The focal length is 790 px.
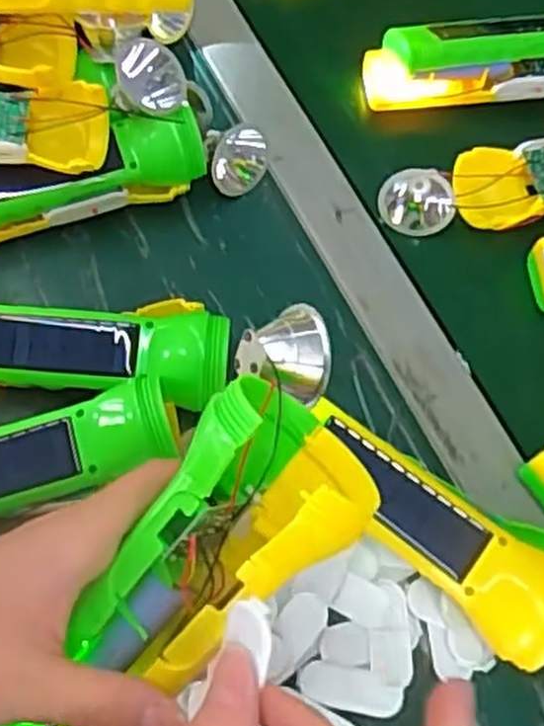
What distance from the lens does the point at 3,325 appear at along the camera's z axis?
0.409 m

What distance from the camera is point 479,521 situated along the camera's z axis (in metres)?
0.394

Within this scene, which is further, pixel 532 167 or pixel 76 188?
pixel 532 167

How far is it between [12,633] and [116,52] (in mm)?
307

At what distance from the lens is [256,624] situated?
25.0 centimetres

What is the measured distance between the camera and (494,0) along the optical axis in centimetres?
60.5

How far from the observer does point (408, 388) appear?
1.484 feet

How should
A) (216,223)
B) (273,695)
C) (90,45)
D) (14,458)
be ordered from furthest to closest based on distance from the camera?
(216,223) > (90,45) > (14,458) > (273,695)

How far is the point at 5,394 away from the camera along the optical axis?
42.9 centimetres

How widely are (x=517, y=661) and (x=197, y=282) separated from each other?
0.251 meters

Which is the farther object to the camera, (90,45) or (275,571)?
(90,45)

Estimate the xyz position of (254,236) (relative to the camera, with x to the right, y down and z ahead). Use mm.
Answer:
(-11, -78, 479)

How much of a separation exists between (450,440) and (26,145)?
27.9 cm

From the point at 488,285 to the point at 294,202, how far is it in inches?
5.10

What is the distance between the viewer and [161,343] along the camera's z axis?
1.337ft

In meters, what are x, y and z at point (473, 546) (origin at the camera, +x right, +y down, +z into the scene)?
(0.093, 0.085, 0.390)

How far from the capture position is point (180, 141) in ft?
1.461

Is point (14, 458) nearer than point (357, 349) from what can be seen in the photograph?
Yes

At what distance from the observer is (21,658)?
26.0 cm

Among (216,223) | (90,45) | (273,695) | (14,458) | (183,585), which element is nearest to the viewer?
(273,695)

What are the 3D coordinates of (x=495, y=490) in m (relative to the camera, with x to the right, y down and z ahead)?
(0.119, 0.067, 0.446)

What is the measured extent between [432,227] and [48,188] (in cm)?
23.0

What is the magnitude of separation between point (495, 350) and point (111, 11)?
0.304m
